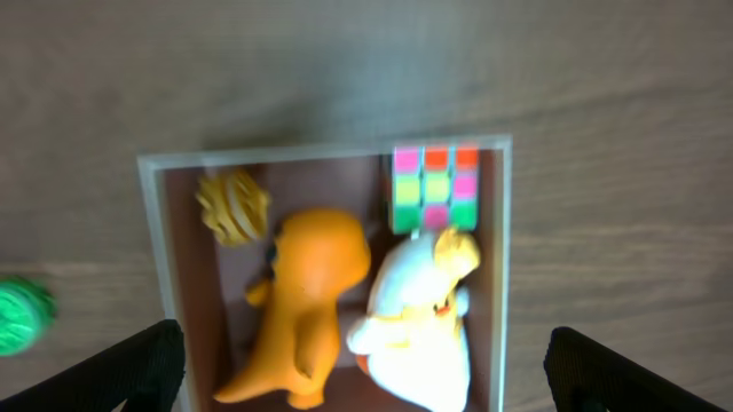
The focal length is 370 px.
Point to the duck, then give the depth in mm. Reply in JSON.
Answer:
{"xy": [418, 315], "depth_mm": 231}

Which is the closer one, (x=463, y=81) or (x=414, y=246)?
(x=414, y=246)

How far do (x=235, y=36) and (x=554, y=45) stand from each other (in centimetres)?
23.8

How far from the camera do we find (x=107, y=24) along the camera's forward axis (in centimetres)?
24.8

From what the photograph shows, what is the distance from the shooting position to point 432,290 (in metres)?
0.230

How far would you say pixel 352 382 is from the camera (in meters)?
0.303

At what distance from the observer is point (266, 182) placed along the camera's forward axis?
0.281m

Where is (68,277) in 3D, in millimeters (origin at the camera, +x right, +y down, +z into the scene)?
(-226, 53, 279)

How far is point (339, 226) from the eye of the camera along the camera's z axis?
0.242m

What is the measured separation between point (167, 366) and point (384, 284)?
0.528ft

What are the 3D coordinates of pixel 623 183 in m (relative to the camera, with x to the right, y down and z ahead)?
(0.218, -0.020, 0.314)

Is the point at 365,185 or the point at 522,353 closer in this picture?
the point at 365,185

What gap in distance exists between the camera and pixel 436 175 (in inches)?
9.26

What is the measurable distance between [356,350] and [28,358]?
0.857 feet

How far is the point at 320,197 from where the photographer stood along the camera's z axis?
0.943 feet

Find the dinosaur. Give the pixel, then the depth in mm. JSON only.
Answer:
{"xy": [304, 302], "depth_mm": 239}

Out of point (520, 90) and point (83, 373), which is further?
point (520, 90)

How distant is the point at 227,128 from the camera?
0.885 feet

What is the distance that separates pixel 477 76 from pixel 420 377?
0.718ft
